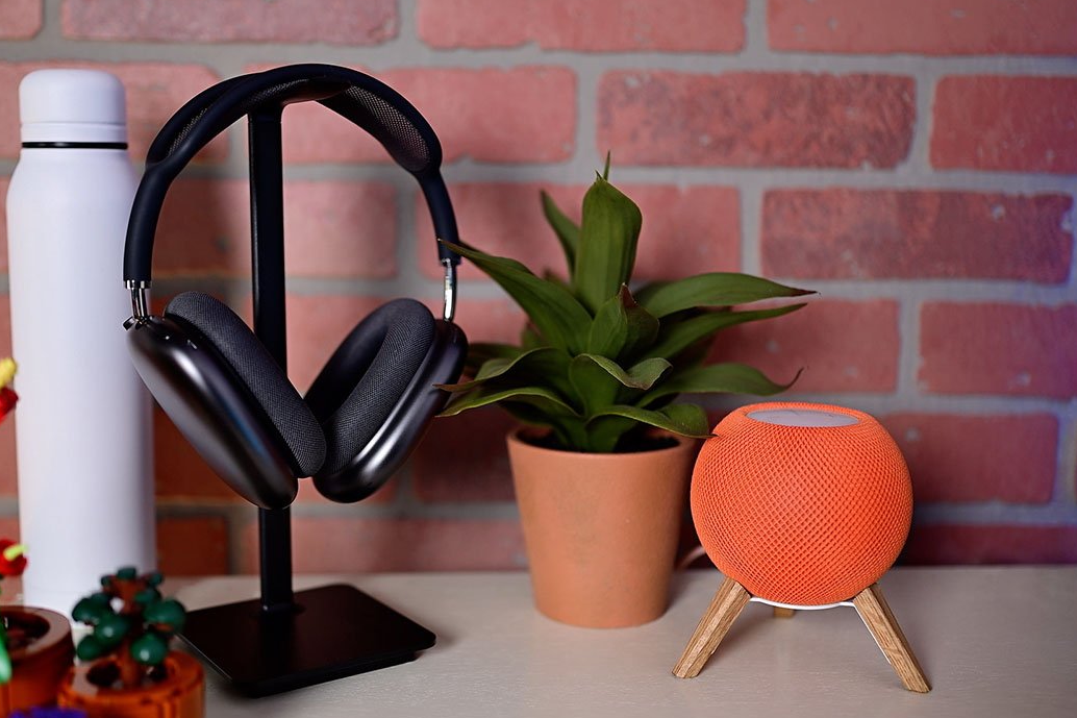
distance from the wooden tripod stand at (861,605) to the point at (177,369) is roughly 31.3 cm
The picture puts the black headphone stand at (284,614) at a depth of 73.4 cm.
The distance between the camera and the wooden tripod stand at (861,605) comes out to 67.3 cm.
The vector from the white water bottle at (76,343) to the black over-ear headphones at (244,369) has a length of 12.1 cm.
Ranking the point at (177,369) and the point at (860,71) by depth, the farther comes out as the point at (860,71).
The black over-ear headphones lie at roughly 63.7 cm from the camera.
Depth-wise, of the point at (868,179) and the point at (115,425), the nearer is the point at (115,425).
